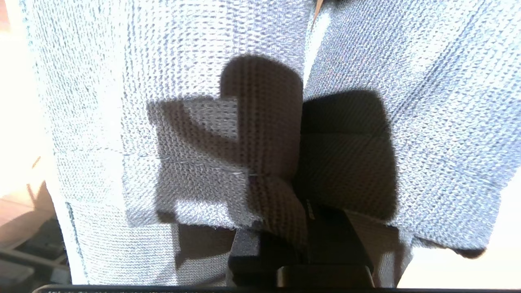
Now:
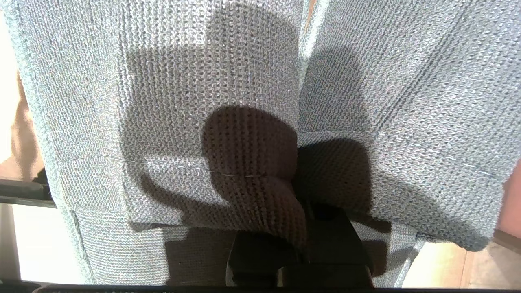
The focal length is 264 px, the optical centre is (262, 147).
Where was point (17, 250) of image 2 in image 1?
out of view
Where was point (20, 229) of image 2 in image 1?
out of view
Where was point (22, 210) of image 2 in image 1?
out of view
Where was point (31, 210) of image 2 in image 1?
out of view
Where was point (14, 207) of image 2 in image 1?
out of view
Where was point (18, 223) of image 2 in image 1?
out of view
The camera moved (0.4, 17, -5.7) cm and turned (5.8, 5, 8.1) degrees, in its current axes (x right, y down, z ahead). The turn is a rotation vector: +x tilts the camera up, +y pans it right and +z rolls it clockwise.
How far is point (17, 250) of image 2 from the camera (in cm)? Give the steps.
Same point in image 1: out of view, so can't triangulate
Depth by eye ≈ 29.6 cm
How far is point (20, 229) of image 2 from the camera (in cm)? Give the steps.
Same point in image 1: out of view, so can't triangulate
Depth by eye ≈ 29.1 cm
